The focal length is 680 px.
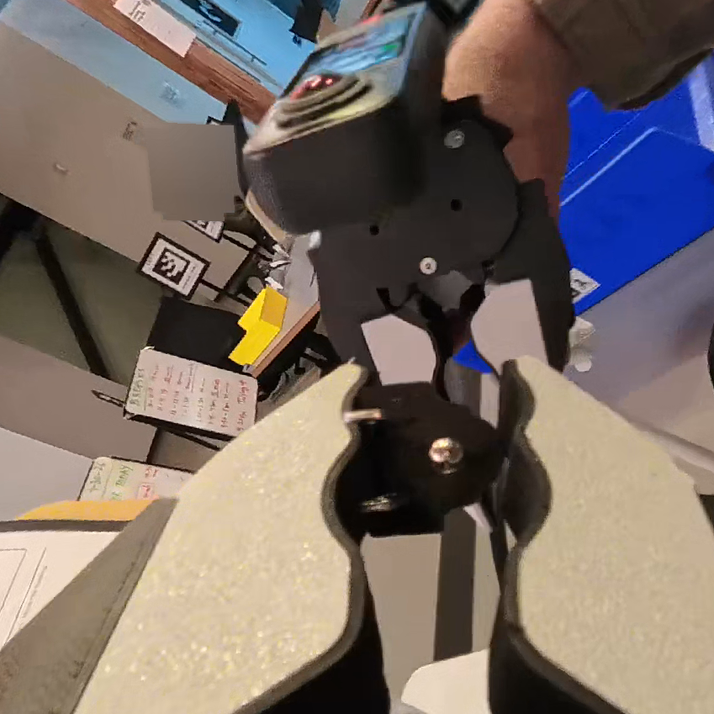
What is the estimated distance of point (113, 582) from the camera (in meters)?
0.08

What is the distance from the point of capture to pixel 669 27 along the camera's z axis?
263 mm

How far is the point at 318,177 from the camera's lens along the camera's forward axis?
0.541 ft

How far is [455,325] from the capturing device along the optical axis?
269mm

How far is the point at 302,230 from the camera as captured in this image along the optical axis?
17.3 cm
